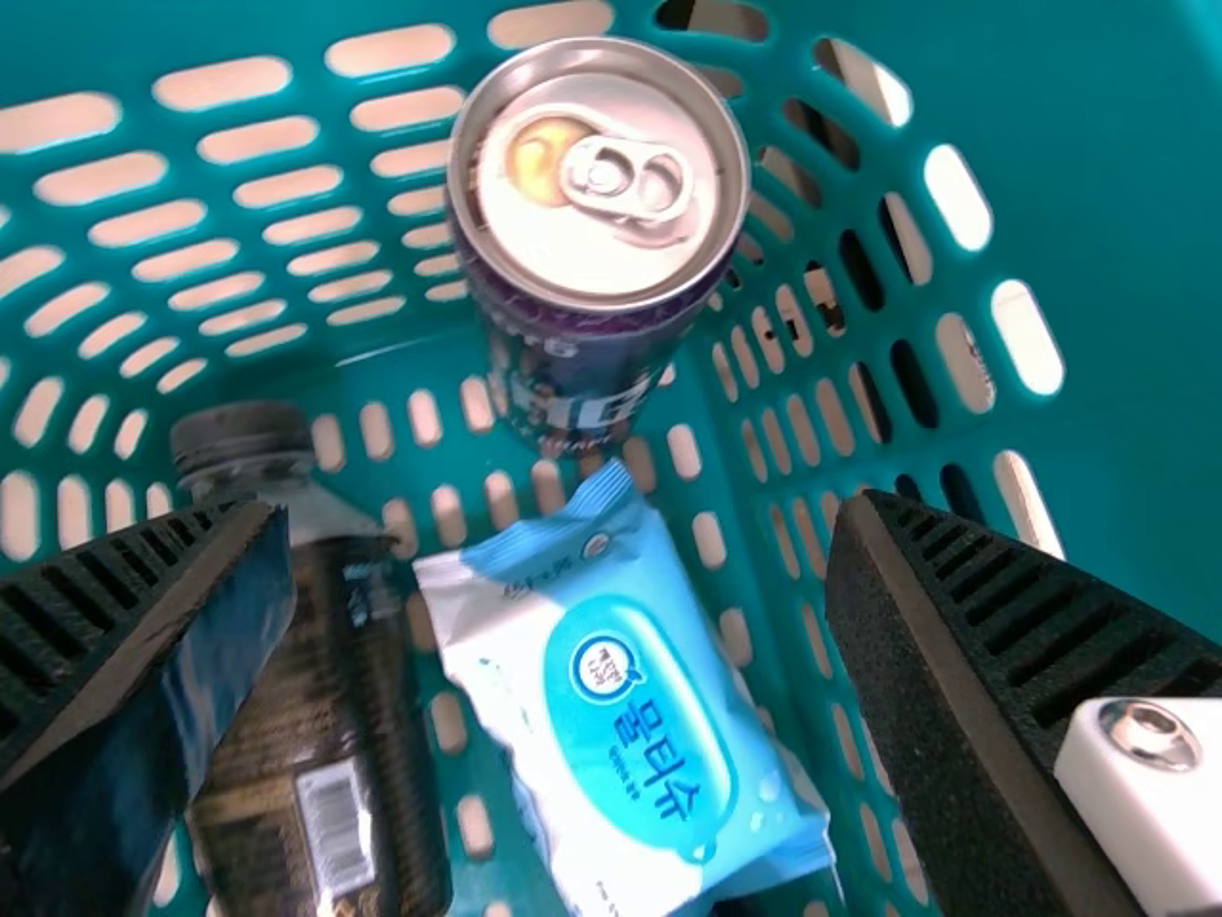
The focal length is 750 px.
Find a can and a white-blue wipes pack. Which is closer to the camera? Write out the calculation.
Can: at (600, 170), depth ≈ 13.8 cm
White-blue wipes pack: at (659, 801), depth ≈ 21.7 cm
Compare the depths: 13.8 < 21.7
Closer to the camera: can
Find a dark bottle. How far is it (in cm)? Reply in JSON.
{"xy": [316, 812], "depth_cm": 19.7}
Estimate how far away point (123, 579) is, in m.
0.09
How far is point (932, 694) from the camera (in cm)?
7.9
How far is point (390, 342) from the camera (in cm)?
27.7
